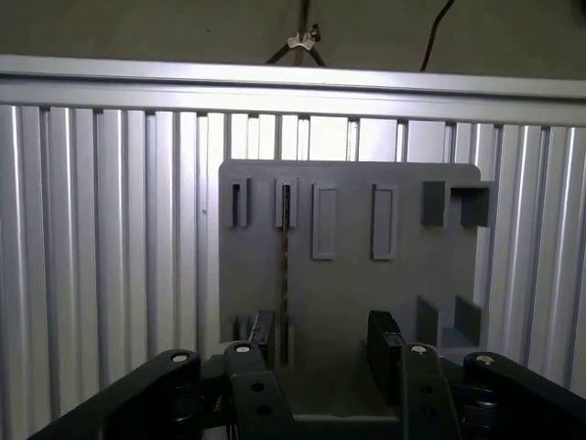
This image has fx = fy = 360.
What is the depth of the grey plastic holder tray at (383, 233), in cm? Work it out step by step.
Real size ≈ 20.4 cm
Edge pixels: (220, 264), (474, 268)
Size in the image = sqrt((474 - 220)^2 + (268 - 264)^2) = 254 px
Distance = focal length * real size / size in the image = 360 * 20.4 / 254 = 28.9 cm
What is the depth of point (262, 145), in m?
0.283
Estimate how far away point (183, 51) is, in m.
0.985
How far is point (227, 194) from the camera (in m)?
0.261
